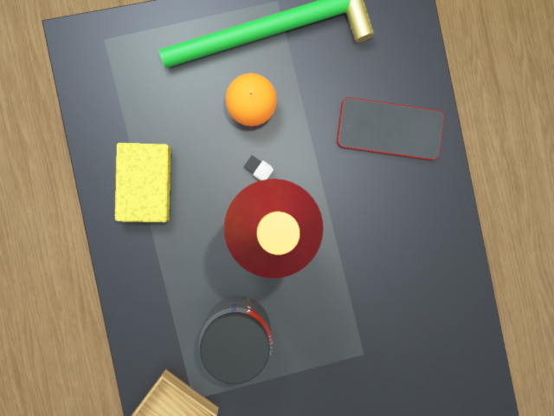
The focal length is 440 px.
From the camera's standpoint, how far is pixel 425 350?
25.05 inches

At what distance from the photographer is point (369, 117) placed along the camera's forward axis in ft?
2.051

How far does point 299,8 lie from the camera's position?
60.4 cm

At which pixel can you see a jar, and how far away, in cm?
(235, 340), 52.1 cm

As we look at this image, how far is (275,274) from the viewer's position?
15.08 inches

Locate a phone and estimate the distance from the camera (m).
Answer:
(390, 128), 0.627 m

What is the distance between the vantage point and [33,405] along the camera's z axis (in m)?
1.521

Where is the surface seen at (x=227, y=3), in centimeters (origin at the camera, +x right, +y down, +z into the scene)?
(-7.0, -28.6, 62.4)

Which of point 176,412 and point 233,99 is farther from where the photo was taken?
point 176,412

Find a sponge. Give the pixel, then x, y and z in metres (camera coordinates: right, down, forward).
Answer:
[143, 182], at (-0.177, -0.034, 0.587)

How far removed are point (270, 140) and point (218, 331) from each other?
26.7cm

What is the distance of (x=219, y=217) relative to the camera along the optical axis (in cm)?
62.1

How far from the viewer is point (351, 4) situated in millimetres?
607

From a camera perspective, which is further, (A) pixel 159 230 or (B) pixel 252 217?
(A) pixel 159 230

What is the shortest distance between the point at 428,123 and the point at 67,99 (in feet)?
1.660

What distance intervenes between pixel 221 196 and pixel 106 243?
171 mm

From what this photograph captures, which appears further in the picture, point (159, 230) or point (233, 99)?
point (159, 230)

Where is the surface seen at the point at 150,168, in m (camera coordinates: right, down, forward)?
(-0.168, -0.052, 0.588)

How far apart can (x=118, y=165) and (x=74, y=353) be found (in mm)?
1198

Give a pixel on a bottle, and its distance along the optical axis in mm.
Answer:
(273, 228), 314 mm

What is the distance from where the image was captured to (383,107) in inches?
24.65
